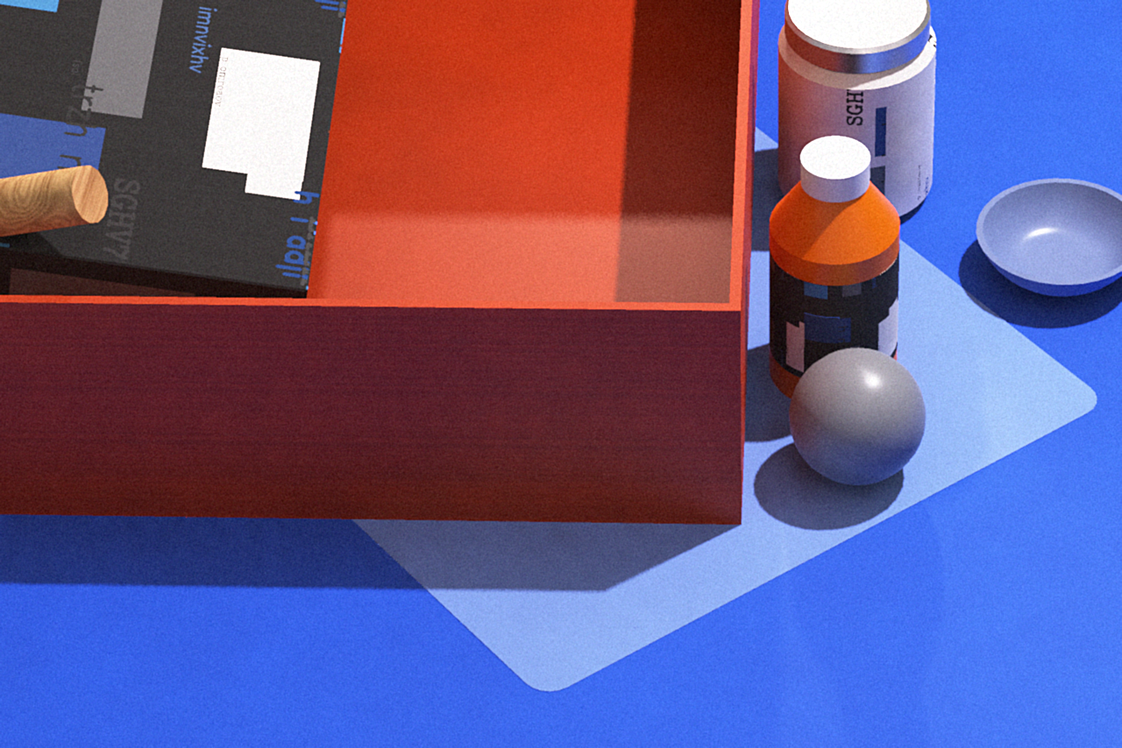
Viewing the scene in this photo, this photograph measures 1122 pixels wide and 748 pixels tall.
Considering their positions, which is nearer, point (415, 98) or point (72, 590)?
point (72, 590)

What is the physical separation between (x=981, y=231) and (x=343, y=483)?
1.078 ft

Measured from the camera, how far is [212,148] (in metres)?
2.132

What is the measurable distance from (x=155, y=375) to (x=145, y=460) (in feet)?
0.160

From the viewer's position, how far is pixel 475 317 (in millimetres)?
2025

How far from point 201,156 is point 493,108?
0.232m

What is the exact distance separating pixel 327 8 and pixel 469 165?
0.406ft

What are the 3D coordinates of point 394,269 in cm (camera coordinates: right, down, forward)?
(-7.6, -4.8, 222.8)

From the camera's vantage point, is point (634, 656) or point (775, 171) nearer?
point (634, 656)

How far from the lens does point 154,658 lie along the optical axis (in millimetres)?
2039

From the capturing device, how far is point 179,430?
6.804 feet

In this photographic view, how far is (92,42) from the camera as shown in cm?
216.7

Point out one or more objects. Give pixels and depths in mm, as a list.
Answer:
- jar [860, 89]: 2188 mm
- ball [857, 416]: 2070 mm

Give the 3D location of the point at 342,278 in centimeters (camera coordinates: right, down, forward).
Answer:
(-10.0, -4.4, 222.4)

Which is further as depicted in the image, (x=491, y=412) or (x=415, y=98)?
(x=415, y=98)

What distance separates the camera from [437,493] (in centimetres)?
209.0

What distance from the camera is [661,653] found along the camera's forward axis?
2.033 meters

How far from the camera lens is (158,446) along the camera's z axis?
208.0cm
